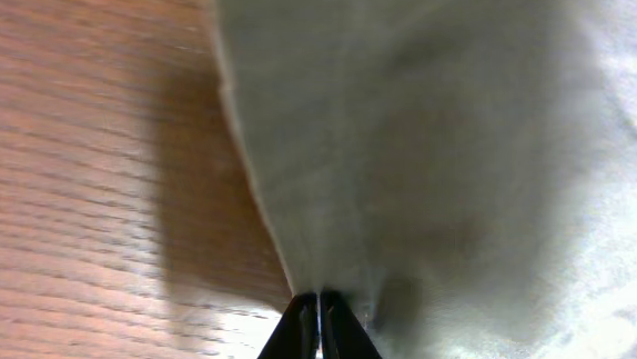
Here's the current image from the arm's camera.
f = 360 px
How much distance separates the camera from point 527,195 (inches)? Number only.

3.6

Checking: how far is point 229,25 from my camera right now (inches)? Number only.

3.0

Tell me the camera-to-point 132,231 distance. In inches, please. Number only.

3.4

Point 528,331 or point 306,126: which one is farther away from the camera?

point 528,331

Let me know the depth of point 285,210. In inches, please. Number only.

3.4

